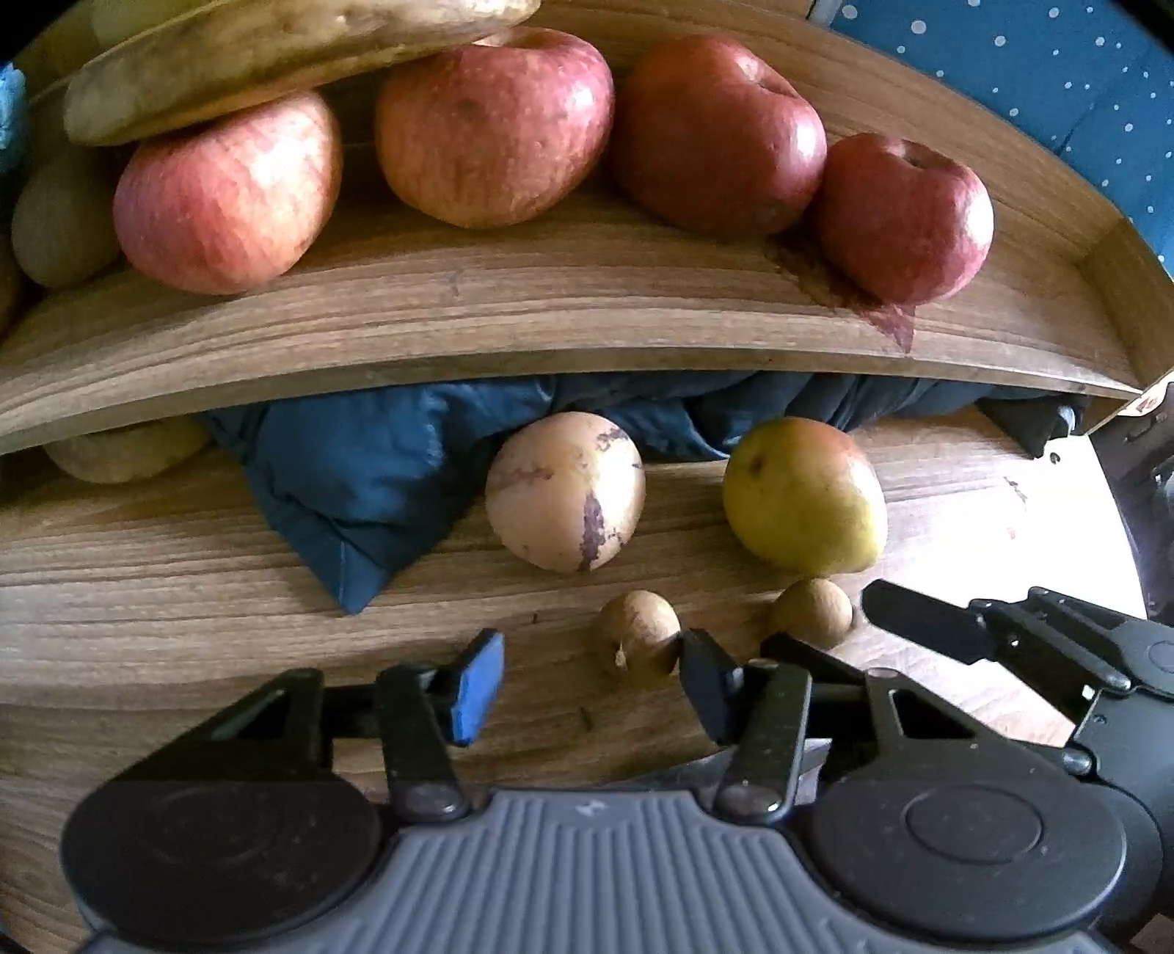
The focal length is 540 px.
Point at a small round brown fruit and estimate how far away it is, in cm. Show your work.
Pixel: (637, 627)
Edges: (635, 686), (638, 591)
Size in the image = sqrt((638 - 635)^2 + (686 - 591)^2) = 95 px
Real size: about 2.8 cm
Distance = focal length * real size / size in the image = 540 * 2.8 / 95 = 15.9 cm
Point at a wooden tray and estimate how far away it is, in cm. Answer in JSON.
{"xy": [397, 296], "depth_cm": 12.9}
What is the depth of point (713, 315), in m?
0.145
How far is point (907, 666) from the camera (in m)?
0.187
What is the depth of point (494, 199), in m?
0.121
